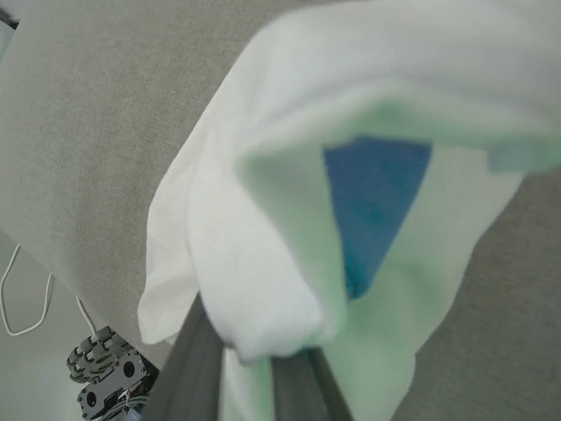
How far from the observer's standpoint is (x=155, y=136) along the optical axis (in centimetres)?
21.0

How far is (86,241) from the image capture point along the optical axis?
22.8cm

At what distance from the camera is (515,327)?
0.423 feet

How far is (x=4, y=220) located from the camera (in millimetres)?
293

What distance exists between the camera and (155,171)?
8.12 inches

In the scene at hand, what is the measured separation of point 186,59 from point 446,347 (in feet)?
0.79

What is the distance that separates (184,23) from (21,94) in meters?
0.24

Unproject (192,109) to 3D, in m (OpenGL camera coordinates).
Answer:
(-0.064, 0.073, -0.202)

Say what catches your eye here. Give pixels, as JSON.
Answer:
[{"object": "white cloth", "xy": [249, 234]}, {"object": "white cord", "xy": [1, 299]}]

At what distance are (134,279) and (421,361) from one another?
191 millimetres

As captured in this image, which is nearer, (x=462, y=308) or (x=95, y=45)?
(x=462, y=308)

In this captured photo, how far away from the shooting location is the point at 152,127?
21.3 centimetres

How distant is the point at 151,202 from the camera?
204 mm

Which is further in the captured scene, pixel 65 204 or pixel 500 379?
pixel 65 204

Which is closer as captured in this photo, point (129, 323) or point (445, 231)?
point (445, 231)

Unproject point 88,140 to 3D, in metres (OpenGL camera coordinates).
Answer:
(-0.172, 0.063, -0.239)

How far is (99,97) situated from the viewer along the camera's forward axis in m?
0.24

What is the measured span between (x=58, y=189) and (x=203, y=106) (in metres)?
0.17
